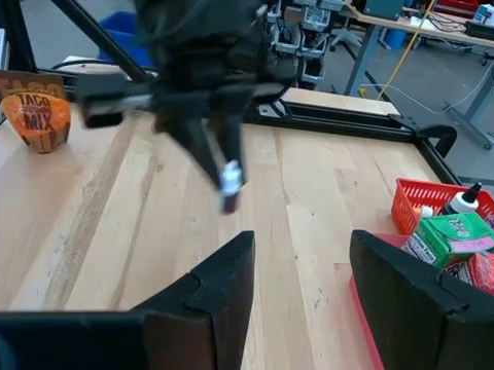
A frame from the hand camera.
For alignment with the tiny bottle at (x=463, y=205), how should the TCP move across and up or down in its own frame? 0.217m to the right, then 0.102m down
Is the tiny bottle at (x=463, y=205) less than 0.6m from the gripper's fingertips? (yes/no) Yes
